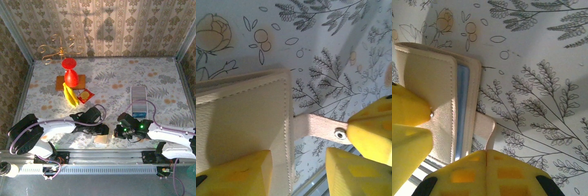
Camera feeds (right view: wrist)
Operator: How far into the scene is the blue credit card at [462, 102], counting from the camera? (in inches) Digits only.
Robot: 4.7
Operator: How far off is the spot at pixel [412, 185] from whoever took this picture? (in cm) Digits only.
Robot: 24.1
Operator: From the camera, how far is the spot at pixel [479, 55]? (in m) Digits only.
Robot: 0.115
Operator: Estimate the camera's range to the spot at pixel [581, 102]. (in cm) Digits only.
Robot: 9.1
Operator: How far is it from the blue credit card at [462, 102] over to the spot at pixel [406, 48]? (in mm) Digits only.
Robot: 58
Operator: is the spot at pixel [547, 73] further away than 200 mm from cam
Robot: no
